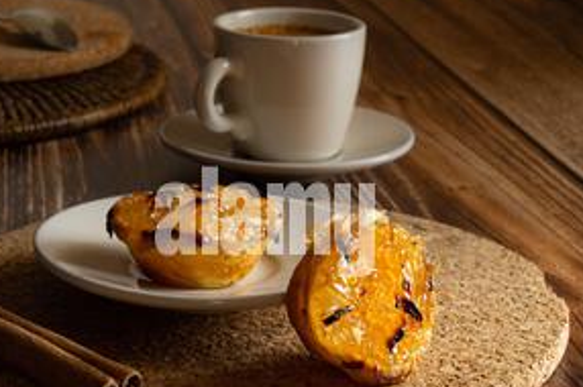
Question: How much greater is the camera distance to the white ceramic cup at (x=284, y=82) than to the round cork trivet at (x=270, y=357)? A rough figure will do.
Answer: 279 mm

Question: In this picture, how far from the camera is the pastel de nata pastry at (x=365, y=304)? A rough figure will do.
Answer: 911 mm

Question: Calculate the distance from the white ceramic cup at (x=284, y=82) to the pastel de nata pastry at (x=365, y=304). A rough figure will do.
Answer: 330 mm

Question: how far is the cinnamon stick at (x=43, y=357) from the metal spoon at (x=27, y=23) in real life
A rough figure will do.
Answer: 583 mm

Question: Find the distance between the white plate at (x=127, y=282) and the camera. A rough figure will do.
Answer: 961 mm

Question: distance from the white plate at (x=127, y=282) to the spot at pixel (x=316, y=296)? A rough figure will do.
Answer: 100 mm

Question: I need to know which is nearer the camera, the cinnamon stick at (x=43, y=357) or the metal spoon at (x=27, y=23).
Answer: the cinnamon stick

